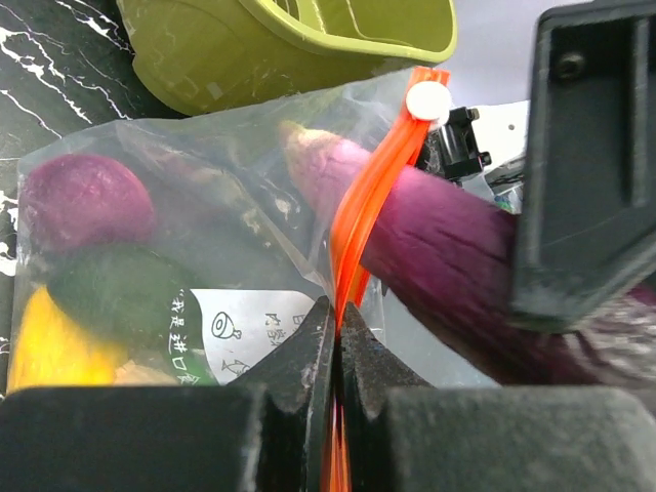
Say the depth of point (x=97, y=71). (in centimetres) 35.0
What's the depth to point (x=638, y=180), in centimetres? 9.9
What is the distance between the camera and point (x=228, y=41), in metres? 0.292
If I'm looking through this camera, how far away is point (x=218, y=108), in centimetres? 37.3
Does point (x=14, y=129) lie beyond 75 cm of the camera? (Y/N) N
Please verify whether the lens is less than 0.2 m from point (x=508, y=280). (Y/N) Y
